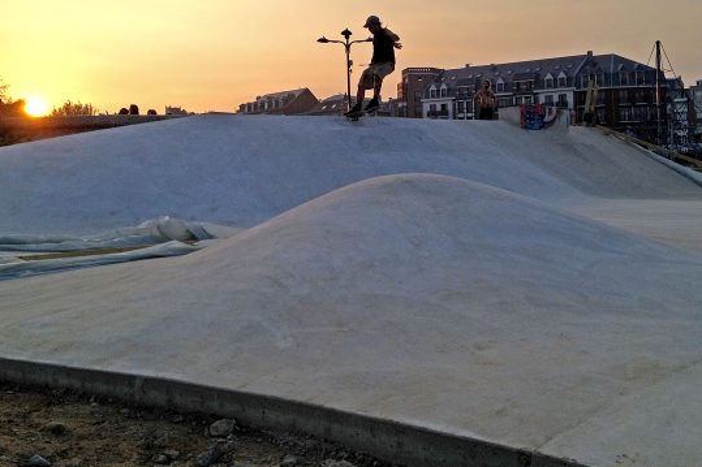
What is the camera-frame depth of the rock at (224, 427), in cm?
350.0
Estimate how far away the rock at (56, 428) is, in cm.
367.8
